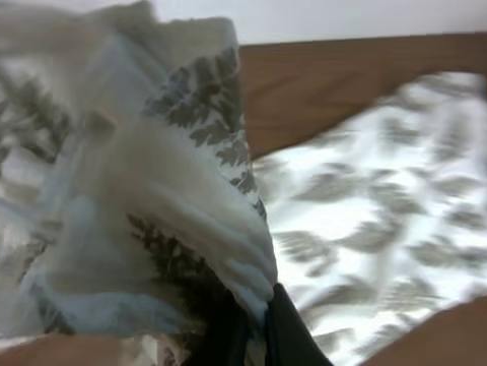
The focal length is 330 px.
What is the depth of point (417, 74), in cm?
54.8
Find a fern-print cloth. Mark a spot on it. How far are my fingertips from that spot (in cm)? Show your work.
Where the fingertips would meet: at (246, 300), depth ~ 9.5 cm
Fern-print cloth: at (413, 220), depth ~ 44.2 cm
Forward = object depth - fingertip depth = 44.2 - 9.5 = 34.7 cm
Right of the fingertips ~ 22.1 cm
Down from the fingertips ~ 1.6 cm
Straight-line distance = sqrt(forward**2 + right**2 + down**2) = sqrt(34.7**2 + 22.1**2 + 1.6**2) = 41.2 cm
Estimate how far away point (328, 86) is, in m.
0.500
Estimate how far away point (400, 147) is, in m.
0.480
